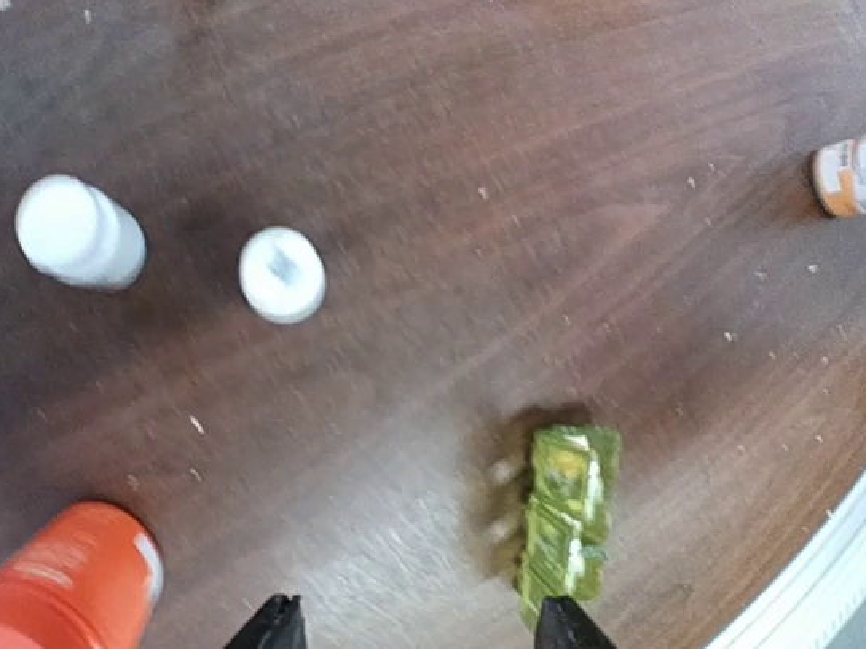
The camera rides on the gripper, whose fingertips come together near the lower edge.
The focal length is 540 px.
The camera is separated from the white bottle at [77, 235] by 5.7 inches.
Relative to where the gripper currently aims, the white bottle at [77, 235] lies 4.3 inches left and 2.3 inches up.
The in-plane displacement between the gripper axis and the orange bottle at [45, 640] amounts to 3.8 inches left and 1.0 inches down.
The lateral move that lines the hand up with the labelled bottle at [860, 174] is 11.3 inches right.
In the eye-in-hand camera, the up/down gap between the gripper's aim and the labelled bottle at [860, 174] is 3.3 inches up.
